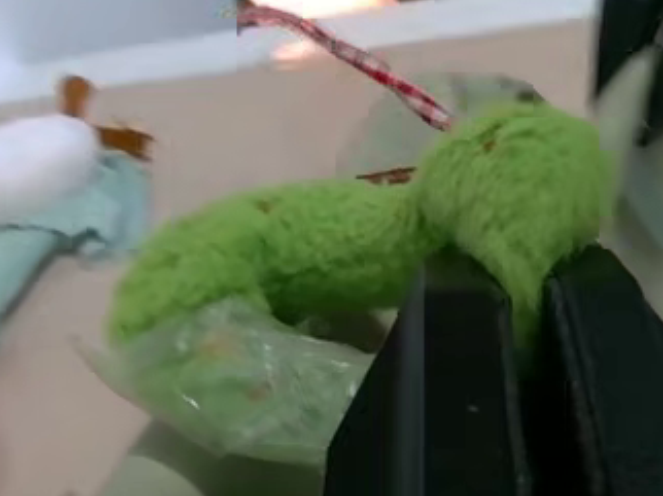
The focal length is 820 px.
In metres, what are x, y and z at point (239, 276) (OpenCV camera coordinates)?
(-0.013, 0.004, 0.120)

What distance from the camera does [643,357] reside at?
0.065m

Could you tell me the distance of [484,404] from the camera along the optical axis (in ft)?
0.205

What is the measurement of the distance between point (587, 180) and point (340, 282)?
4.2 cm

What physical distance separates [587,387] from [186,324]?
5.9cm

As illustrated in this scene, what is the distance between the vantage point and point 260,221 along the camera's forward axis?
0.121 metres

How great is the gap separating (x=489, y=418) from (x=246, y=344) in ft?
0.148

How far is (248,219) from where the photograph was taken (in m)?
0.122

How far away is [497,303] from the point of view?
0.073m

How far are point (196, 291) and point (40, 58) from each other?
0.789m

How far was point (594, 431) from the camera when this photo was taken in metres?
0.060

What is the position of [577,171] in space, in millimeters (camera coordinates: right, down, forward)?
(26, -8, 82)

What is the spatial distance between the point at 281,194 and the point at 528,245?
0.053 m

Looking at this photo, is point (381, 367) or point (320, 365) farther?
point (320, 365)

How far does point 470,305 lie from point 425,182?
0.025m

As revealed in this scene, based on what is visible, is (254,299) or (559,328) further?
(254,299)

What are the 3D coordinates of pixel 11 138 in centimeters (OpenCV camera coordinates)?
(-17.9, -6.2, 48.1)

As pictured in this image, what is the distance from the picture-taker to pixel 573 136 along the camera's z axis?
8.5 cm

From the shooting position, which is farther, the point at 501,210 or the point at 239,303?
the point at 239,303

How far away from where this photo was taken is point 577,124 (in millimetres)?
87

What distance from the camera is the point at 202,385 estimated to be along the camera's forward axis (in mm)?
105
